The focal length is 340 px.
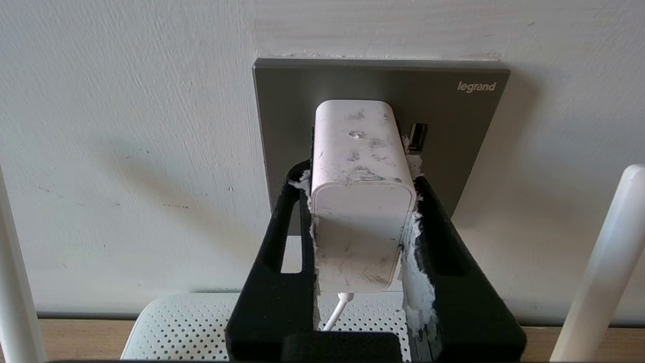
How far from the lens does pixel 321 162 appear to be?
0.100 metres

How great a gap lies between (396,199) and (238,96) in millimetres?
75

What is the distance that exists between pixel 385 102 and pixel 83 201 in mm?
159

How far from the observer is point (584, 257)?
0.190 meters

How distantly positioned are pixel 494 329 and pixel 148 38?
135 mm

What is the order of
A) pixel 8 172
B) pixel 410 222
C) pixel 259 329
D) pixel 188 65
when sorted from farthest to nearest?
pixel 8 172 > pixel 188 65 > pixel 410 222 > pixel 259 329

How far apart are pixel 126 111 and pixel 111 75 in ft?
0.050

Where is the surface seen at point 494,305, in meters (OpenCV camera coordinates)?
(0.037, 0.027, 0.072)

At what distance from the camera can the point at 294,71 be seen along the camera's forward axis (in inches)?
4.50

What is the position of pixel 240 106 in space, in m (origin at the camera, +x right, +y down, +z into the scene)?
(-0.032, -0.030, 0.134)

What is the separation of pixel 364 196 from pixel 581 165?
0.117 meters

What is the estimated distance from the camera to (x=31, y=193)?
6.67 inches

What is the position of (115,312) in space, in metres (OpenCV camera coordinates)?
(-0.152, 0.097, 0.245)

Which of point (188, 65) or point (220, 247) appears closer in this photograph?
point (188, 65)

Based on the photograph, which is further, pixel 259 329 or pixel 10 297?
pixel 10 297

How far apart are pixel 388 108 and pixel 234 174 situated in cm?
7.8

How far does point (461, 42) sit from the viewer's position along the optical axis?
4.54 inches

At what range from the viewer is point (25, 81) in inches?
5.13

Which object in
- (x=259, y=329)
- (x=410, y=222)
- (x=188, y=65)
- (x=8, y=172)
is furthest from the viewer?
(x=8, y=172)

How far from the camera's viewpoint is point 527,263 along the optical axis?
0.637 ft

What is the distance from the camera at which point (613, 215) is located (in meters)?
0.113

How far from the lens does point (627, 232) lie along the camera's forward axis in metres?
0.112
